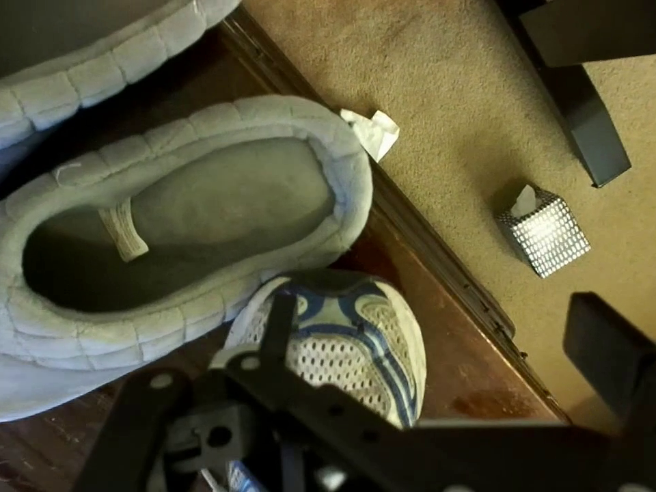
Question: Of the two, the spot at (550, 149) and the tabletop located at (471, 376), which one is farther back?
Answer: the spot at (550, 149)

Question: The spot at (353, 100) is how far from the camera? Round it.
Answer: around 98 cm

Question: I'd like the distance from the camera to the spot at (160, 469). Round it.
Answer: around 8 cm

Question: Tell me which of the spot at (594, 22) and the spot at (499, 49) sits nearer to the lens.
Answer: the spot at (594, 22)

